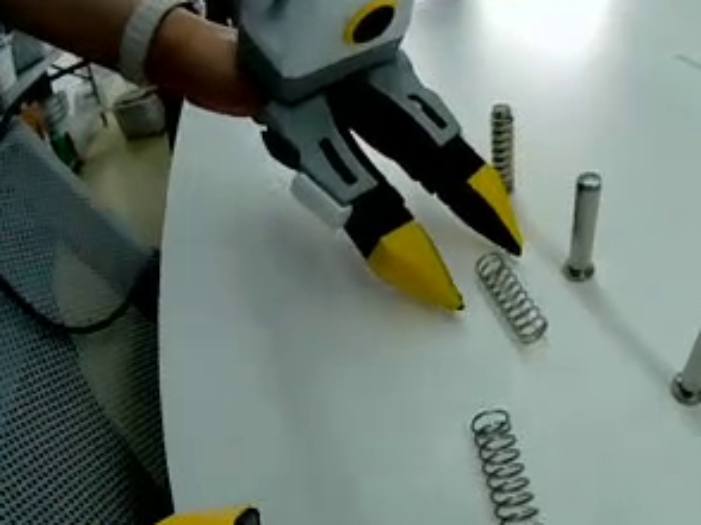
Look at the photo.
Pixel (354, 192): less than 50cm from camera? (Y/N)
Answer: Y.
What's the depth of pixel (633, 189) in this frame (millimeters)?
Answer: 290mm.
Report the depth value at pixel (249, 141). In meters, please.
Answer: 0.443m.
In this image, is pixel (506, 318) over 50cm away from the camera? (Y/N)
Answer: N.
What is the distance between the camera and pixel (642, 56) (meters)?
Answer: 0.481m.
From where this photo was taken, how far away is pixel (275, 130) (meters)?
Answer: 0.236m.
